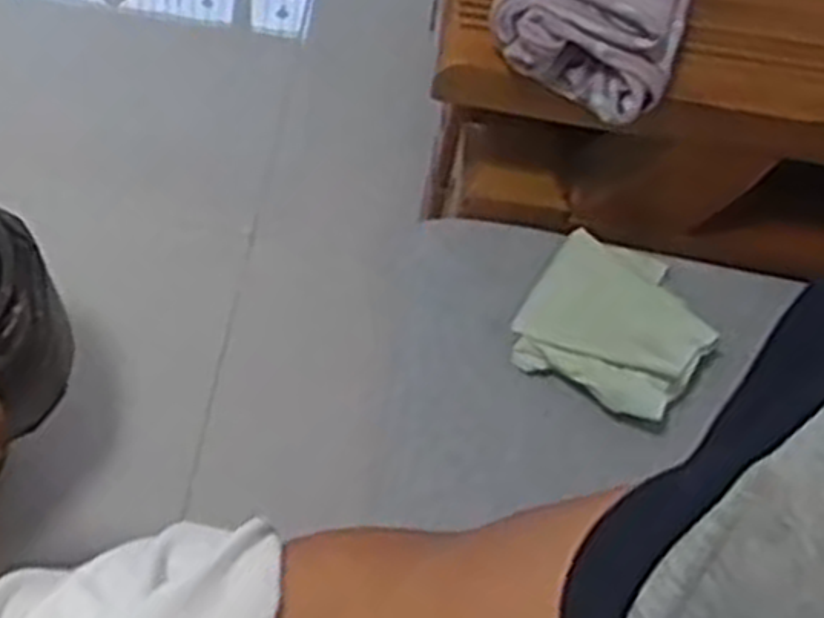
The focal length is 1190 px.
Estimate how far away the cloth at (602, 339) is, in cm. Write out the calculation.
Opposite edges: (534, 284), (701, 365)
Real size ≈ 12.1 cm
Apparent size = sqrt((701 - 534)^2 + (365 - 284)^2) = 186 px
Distance = focal length * real size / apparent size = 1190 * 12.1 / 186 = 77.4 cm
